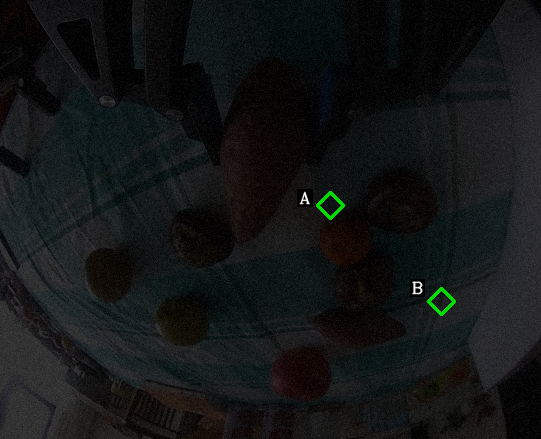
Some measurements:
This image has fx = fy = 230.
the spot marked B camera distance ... 17.8 centimetres
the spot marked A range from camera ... 14.0 centimetres
